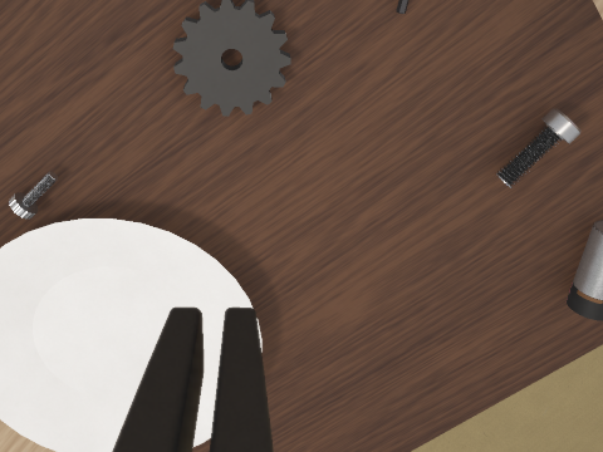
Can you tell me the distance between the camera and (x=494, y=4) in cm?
32.2

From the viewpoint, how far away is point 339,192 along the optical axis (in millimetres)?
360

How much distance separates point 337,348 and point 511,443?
1178 millimetres

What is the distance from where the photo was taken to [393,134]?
348 millimetres

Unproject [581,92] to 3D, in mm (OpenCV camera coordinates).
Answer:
(141, -67, 345)

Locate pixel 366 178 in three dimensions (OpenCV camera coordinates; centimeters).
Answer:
(3.4, -2.5, 35.8)

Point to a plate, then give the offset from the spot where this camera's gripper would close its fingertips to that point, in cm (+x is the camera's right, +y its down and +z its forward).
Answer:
(86, 327), offset (-10.7, 3.6, 25.2)

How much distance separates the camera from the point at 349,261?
1.248 feet

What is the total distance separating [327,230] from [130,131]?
0.117 m

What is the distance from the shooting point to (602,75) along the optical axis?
0.342 metres

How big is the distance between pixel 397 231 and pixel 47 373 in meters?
0.221

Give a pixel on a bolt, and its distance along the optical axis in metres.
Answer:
[29,200], 0.338 metres

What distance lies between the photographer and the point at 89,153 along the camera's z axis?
0.339 meters

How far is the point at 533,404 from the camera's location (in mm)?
1392

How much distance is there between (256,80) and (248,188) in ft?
0.201

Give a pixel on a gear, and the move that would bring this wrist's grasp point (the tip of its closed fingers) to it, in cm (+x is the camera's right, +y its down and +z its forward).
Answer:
(221, 38), offset (-2.0, -10.9, 17.9)

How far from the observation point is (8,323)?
370 millimetres
